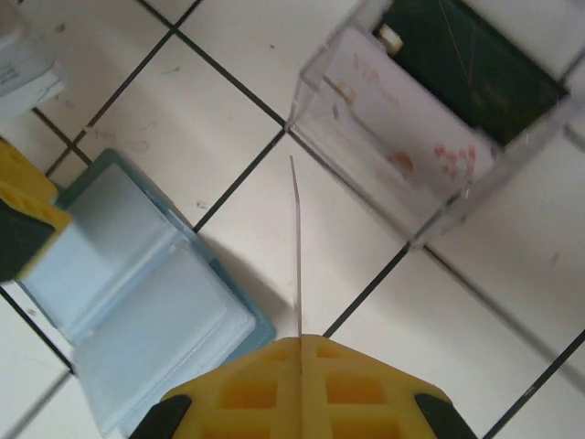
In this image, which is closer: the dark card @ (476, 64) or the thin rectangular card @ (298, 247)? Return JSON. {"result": "dark card"}
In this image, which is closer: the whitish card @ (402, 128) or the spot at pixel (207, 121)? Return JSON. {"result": "whitish card @ (402, 128)"}
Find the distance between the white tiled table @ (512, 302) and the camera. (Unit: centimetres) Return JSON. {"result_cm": 19.8}
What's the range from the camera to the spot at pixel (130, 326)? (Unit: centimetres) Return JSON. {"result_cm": 21.4}
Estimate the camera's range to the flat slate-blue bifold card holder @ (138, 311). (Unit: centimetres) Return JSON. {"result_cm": 21.4}
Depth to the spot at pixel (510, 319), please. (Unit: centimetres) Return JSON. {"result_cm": 19.7}
